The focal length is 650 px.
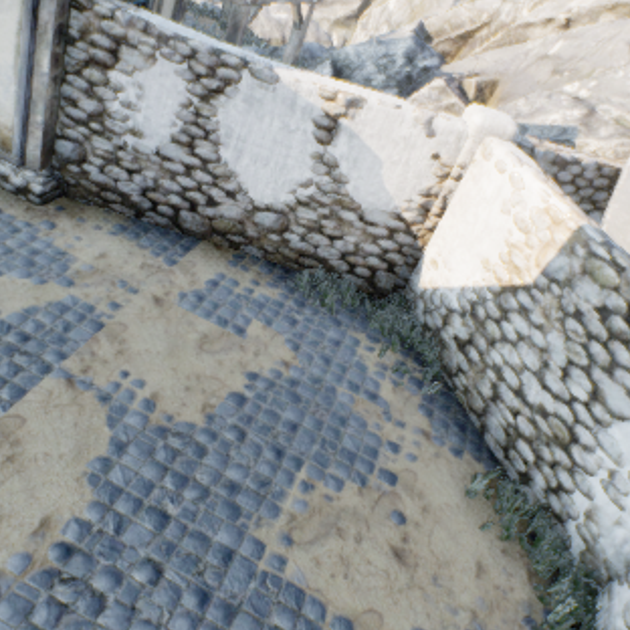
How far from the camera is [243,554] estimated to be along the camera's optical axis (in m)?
6.15

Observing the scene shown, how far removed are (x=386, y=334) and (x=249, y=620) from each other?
5.18 m

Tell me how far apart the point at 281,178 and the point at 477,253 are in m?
3.06

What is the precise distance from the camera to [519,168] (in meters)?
8.66

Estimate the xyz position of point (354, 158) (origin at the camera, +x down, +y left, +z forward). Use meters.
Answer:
(-2.29, -0.53, 9.53)

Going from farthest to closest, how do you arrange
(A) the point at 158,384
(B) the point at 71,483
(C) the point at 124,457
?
(A) the point at 158,384, (C) the point at 124,457, (B) the point at 71,483

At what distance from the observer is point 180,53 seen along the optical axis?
344 inches

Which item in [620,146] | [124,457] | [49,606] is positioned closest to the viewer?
[49,606]

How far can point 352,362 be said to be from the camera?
9.17 metres

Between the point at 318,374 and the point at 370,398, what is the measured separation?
76cm

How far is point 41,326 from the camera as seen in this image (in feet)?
24.8

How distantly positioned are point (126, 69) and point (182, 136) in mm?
1193

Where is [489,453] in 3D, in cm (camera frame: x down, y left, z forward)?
(180, -223, 865)

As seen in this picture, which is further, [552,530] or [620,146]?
[620,146]

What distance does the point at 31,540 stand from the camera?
5.48 meters

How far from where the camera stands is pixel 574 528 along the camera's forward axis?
7528 mm

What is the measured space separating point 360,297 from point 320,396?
8.17ft

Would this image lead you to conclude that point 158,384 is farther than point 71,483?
Yes

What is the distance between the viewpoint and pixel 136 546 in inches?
229

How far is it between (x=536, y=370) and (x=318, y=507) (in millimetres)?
3229

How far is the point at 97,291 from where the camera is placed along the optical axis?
27.7ft

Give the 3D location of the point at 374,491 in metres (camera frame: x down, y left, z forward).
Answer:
(1.99, -0.64, 7.39)

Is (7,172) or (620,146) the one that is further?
(620,146)
